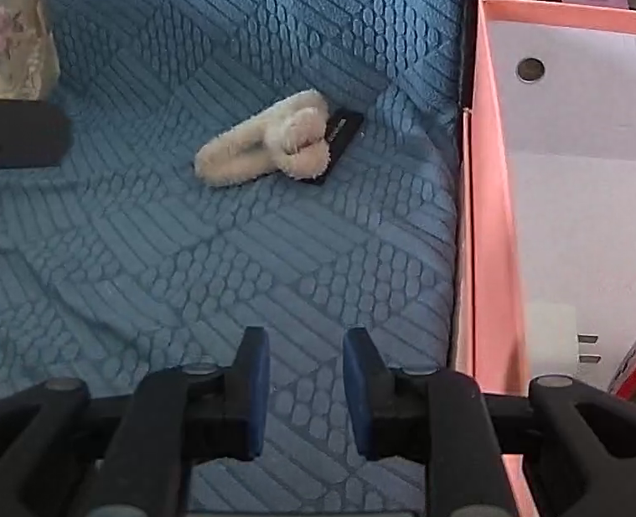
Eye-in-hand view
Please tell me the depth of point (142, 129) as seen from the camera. Around 0.474 meters
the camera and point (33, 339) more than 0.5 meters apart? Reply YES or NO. NO
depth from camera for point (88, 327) Around 0.332 meters
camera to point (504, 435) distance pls Around 0.089 meters
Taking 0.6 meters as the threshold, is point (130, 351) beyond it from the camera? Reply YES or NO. NO
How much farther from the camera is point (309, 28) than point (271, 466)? Around 0.162 meters
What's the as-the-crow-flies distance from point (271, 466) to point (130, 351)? Around 0.102 meters
